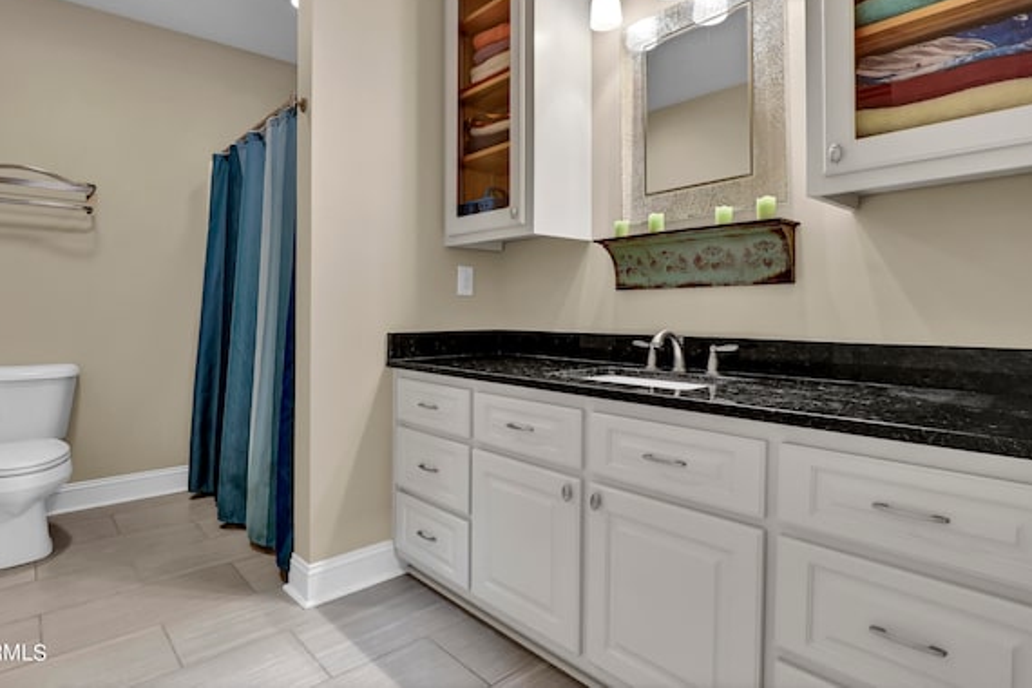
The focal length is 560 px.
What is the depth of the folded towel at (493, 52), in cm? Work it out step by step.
Edge pixels: (473, 59), (510, 42)
Physical size ≈ 15.6 cm
Size in the image = sqrt((510 - 473)^2 + (59 - 42)^2) = 41 px
Depth = focal length * physical size / size in the image = 560 * 15.6 / 41 = 213.1 cm
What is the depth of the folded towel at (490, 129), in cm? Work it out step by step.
Edge pixels: (469, 133), (511, 124)
Physical size ≈ 16.2 cm
Size in the image = sqrt((511 - 469)^2 + (133 - 124)^2) = 43 px
Depth = focal length * physical size / size in the image = 560 * 16.2 / 43 = 211.0 cm
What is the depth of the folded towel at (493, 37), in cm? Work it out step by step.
Edge pixels: (472, 42), (510, 28)
Physical size ≈ 15.4 cm
Size in the image = sqrt((510 - 472)^2 + (42 - 28)^2) = 40 px
Depth = focal length * physical size / size in the image = 560 * 15.4 / 40 = 215.6 cm
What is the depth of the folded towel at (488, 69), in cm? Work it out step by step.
Edge pixels: (470, 77), (510, 57)
Physical size ≈ 16.8 cm
Size in the image = sqrt((510 - 470)^2 + (77 - 57)^2) = 45 px
Depth = focal length * physical size / size in the image = 560 * 16.8 / 45 = 209.1 cm
